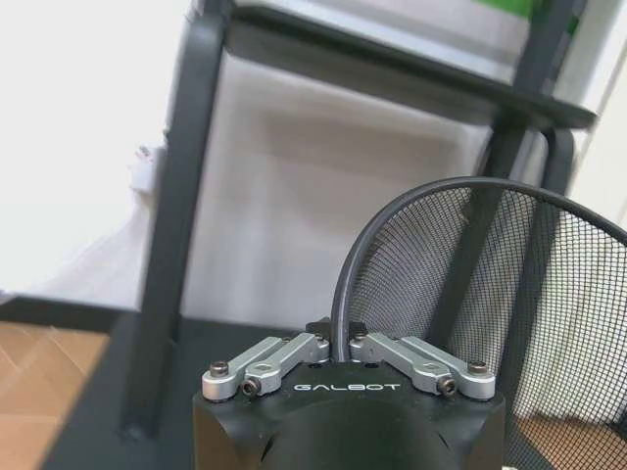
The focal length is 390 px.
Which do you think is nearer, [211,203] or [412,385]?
[412,385]

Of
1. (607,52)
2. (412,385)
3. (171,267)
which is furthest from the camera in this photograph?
(607,52)

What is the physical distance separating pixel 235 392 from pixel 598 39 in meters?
0.805

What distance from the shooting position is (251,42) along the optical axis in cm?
46.9

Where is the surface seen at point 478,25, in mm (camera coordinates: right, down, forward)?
(304, -392, 710)

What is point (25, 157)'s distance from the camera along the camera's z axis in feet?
2.161

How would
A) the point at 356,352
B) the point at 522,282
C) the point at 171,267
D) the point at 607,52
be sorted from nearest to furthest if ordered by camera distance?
the point at 356,352, the point at 171,267, the point at 522,282, the point at 607,52

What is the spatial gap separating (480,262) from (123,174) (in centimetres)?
66.6

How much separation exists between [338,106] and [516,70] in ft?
1.020

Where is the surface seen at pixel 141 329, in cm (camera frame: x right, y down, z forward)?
(-20.0, 10.6, 44.6)

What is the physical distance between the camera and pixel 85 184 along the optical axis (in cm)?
68.7

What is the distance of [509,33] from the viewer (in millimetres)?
722

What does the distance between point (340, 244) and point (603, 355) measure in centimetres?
59.6

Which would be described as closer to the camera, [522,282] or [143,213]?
[522,282]

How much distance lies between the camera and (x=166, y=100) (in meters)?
0.662

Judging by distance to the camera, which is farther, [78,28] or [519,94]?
[78,28]

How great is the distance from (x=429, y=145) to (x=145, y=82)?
0.532m

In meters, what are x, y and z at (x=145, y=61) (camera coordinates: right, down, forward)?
(-0.282, -0.296, 0.643)

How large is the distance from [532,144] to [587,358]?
1.500 feet

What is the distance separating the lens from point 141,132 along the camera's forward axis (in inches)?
26.25

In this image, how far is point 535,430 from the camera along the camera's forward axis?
0.804 m

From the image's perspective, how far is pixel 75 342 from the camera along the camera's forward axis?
72.5 cm

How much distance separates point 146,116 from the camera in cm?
66.7
